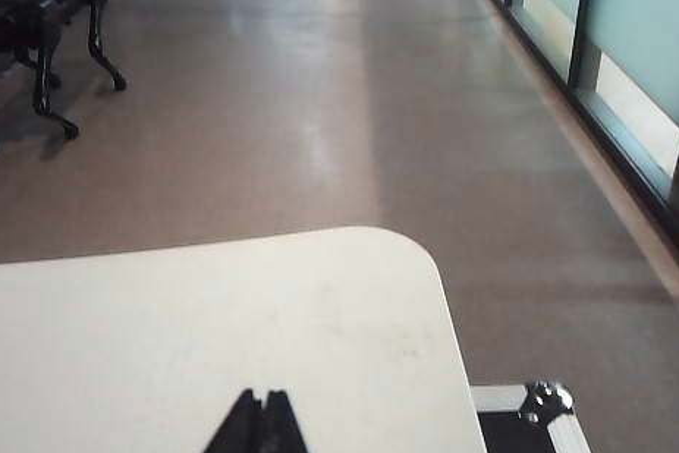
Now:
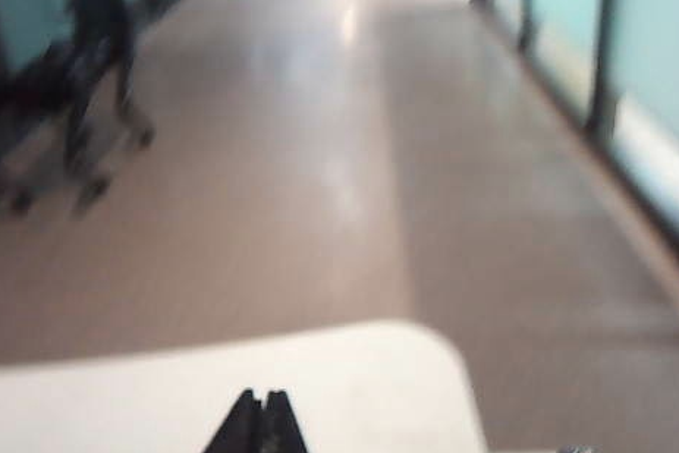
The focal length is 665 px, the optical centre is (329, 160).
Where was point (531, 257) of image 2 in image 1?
[506, 210]
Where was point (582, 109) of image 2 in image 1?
[564, 68]
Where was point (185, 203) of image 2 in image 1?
[158, 148]
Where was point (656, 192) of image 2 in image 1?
[633, 151]
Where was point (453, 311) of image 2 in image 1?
hidden
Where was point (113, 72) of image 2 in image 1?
[85, 14]
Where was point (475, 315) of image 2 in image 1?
[448, 265]
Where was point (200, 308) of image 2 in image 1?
hidden
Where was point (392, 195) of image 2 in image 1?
[369, 147]
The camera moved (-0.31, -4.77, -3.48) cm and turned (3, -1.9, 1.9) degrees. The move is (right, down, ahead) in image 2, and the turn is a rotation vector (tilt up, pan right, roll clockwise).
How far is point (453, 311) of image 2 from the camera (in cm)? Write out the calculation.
Match in image 1: hidden, so can't triangulate
Depth ≈ 160.0 cm
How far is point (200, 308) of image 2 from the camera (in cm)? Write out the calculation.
Match in image 1: hidden, so can't triangulate
Depth ≈ 167.2 cm
